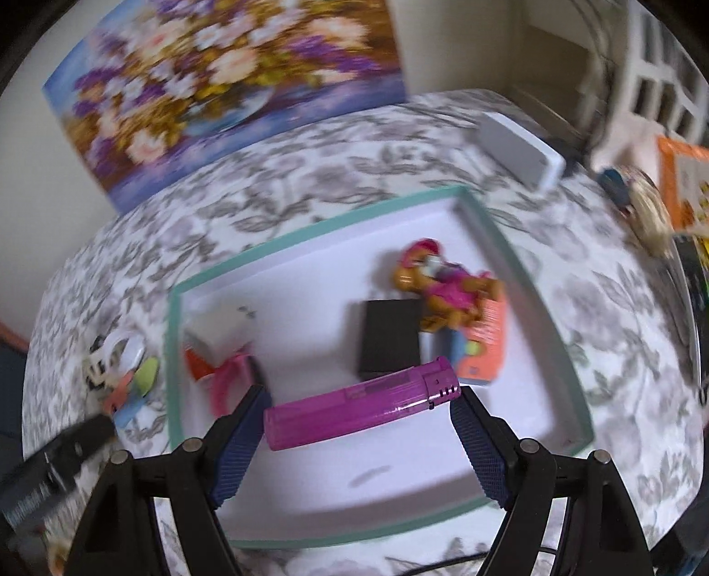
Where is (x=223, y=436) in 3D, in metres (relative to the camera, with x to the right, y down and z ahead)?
(-0.040, 0.044, 0.069)

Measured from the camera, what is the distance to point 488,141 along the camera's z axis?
0.907 feet

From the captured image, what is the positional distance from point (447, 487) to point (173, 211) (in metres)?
0.471

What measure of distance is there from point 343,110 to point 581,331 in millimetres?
426

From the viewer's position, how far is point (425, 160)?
0.291 metres

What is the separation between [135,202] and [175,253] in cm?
26.4

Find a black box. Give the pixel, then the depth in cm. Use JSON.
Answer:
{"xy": [388, 337], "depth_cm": 16.9}

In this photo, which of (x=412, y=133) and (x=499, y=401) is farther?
(x=412, y=133)

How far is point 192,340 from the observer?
0.620 ft

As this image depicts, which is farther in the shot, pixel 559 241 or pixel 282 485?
pixel 559 241

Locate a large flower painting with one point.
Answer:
(225, 82)

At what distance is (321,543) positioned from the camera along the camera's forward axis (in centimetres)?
11.4

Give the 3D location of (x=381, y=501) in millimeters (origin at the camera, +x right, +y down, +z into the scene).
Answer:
(17, 137, 142)

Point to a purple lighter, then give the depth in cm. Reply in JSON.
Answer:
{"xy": [362, 405], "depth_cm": 9.7}

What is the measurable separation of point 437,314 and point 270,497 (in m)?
0.174

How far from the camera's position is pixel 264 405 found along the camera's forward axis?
0.101 metres

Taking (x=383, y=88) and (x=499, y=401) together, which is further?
(x=383, y=88)

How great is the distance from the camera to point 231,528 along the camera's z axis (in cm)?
14.2

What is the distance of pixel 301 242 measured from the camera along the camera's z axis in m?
0.237

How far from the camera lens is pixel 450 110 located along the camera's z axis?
0.349 metres
